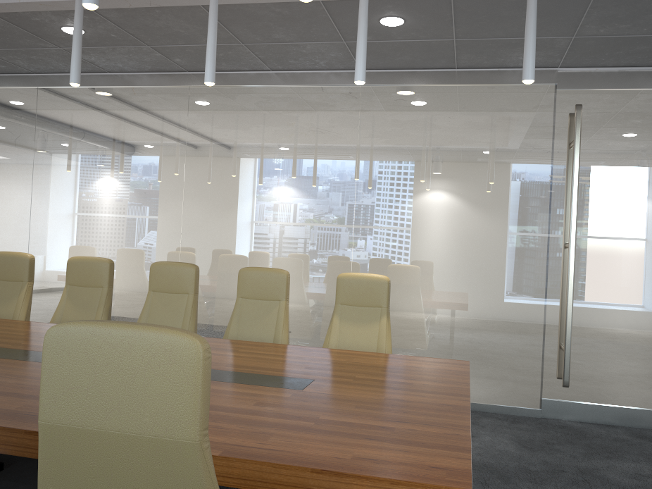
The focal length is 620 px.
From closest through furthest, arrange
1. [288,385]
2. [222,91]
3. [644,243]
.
[288,385], [644,243], [222,91]

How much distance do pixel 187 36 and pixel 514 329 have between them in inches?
169

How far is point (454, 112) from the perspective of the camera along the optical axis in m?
6.48

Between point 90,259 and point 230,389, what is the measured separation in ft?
9.53

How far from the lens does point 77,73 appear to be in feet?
14.0

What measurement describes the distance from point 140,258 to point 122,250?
0.24 meters

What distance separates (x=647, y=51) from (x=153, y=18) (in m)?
4.41

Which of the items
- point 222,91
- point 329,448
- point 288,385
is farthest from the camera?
point 222,91

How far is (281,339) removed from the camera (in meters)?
4.92

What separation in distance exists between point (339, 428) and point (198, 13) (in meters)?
3.97

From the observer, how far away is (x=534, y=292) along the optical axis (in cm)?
629

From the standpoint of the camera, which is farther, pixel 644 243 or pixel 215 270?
pixel 215 270

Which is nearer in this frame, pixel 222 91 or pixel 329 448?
pixel 329 448

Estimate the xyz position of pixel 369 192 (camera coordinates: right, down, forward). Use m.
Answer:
(0.46, -0.56, 6.68)

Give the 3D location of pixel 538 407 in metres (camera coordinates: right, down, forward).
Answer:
(2.12, 1.63, 6.28)

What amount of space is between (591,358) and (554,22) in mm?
3249

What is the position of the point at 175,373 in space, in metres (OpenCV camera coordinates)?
(-0.35, 0.30, 1.48)

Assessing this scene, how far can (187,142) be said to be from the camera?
23.4 ft

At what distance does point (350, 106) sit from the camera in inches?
265

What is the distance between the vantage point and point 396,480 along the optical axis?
198cm

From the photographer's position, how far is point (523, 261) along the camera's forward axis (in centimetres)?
632

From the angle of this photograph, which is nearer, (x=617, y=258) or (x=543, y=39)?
(x=543, y=39)

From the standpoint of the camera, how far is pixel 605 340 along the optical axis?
6.18m
